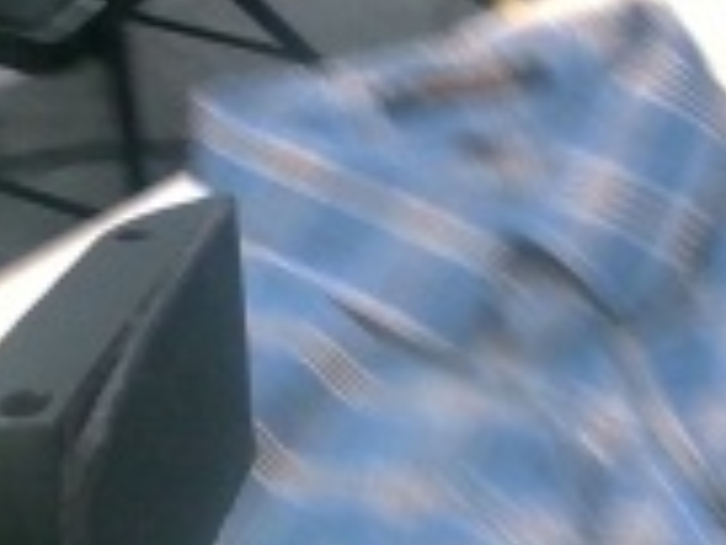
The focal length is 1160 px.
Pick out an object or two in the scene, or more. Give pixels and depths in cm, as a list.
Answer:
- shirt [563,178]: 33.5 cm

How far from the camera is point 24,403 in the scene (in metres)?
0.073

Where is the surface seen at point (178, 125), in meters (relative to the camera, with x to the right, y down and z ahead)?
(-0.223, -0.183, 1.456)

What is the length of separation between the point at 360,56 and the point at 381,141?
3.877 ft

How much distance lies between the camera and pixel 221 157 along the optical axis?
14.29 inches

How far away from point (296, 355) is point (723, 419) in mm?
117

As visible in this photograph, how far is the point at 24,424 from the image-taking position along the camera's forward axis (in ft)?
0.228

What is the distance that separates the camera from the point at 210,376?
3.60 inches

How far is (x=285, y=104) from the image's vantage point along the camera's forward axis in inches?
14.90

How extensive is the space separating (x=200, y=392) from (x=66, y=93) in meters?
1.509

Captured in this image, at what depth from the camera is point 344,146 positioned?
1.191 feet

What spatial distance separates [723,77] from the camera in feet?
1.334

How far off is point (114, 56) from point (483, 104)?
646mm

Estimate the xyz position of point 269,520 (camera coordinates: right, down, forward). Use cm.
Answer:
(-2.2, 6.2, 30.1)

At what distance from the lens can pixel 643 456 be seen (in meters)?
0.300
